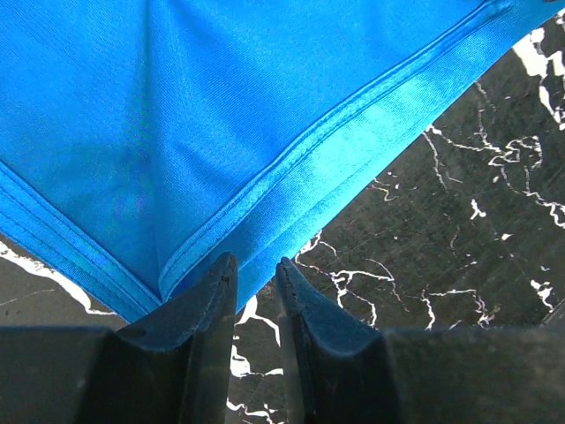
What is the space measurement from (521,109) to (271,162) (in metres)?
0.147

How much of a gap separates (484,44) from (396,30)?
45mm

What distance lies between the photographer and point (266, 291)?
19.2 cm

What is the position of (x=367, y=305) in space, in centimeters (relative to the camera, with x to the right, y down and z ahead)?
(4.8, 5.3, 22.1)

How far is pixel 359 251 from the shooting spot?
0.204 meters

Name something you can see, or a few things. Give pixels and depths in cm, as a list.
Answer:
- napkin [185, 116]: 13.9 cm

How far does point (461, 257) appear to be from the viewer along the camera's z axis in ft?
0.767

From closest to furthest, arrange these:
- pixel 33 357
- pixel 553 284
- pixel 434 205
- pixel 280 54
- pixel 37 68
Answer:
pixel 33 357
pixel 37 68
pixel 280 54
pixel 434 205
pixel 553 284

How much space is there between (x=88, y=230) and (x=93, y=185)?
18 mm

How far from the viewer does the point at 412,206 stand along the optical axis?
20.6 cm

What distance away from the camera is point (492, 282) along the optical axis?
25.3cm

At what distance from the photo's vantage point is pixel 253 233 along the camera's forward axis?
6.31 inches

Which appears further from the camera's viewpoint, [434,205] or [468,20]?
[434,205]

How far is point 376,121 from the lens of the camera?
17.1 centimetres

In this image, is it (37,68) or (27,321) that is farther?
(27,321)

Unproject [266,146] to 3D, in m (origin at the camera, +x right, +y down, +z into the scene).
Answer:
(-0.007, -0.026, 0.153)

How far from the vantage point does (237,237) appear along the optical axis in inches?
6.20

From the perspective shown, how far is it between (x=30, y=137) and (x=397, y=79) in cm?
14.7
